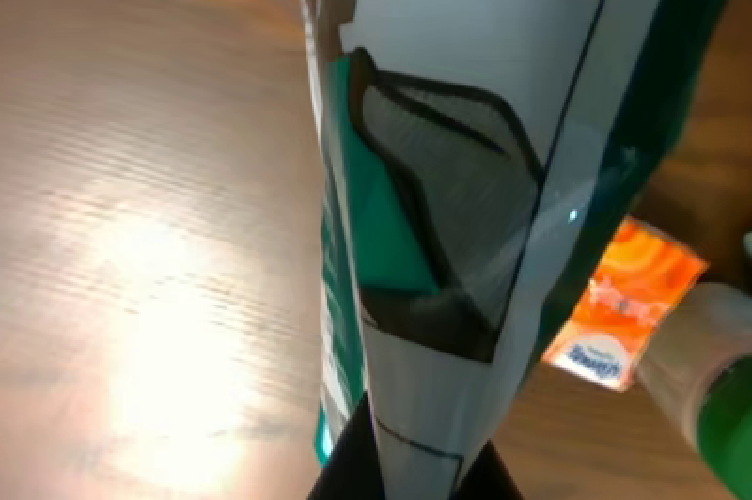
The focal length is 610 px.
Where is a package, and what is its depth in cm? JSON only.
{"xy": [645, 275], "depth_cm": 26.3}
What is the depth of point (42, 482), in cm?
30.2
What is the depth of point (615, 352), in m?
0.273
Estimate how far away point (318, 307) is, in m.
0.284
